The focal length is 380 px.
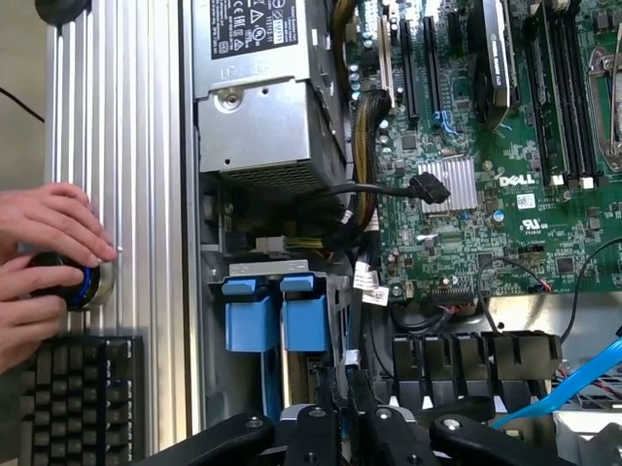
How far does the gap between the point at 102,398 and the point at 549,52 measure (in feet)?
1.592

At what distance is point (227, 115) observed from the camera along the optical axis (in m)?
0.210

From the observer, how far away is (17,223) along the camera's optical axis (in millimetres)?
339

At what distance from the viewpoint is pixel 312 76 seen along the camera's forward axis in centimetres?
20.8

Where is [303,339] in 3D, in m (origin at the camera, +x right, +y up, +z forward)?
(-0.003, -0.053, 0.200)

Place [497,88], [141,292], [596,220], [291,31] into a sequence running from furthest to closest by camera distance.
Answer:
[141,292], [596,220], [497,88], [291,31]

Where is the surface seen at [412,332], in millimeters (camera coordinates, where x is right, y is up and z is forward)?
(83, -77, 310)

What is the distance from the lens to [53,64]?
457mm

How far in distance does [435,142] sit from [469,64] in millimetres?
74

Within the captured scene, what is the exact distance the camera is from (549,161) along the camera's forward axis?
0.982 ft

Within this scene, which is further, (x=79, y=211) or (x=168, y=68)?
(x=168, y=68)

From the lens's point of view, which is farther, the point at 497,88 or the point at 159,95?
the point at 159,95

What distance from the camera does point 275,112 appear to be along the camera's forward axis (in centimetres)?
20.4

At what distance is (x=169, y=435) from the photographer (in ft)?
1.241

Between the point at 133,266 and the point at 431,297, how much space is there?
30.4cm

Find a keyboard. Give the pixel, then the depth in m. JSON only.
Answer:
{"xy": [83, 397], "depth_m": 0.363}

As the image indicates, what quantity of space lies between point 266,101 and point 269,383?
0.163 m

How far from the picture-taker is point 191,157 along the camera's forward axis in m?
0.209
